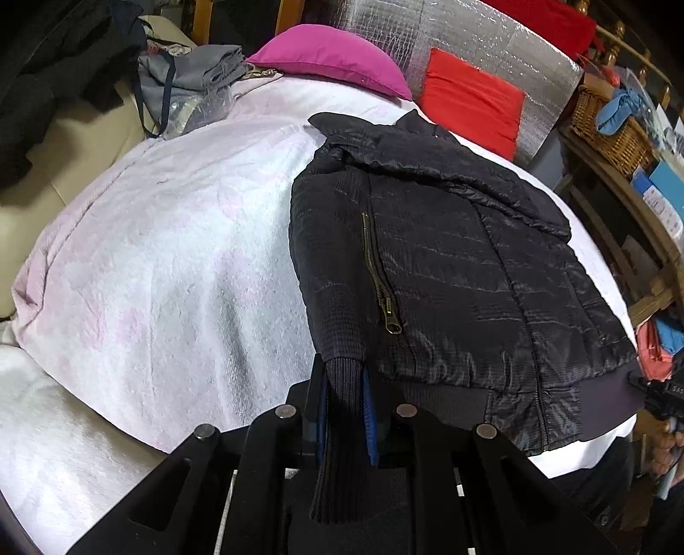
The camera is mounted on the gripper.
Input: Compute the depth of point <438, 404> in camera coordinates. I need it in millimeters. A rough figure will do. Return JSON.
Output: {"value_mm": 165}
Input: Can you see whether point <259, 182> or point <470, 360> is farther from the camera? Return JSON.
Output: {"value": "point <259, 182>"}
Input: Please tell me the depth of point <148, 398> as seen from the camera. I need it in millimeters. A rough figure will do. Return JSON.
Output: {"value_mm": 159}
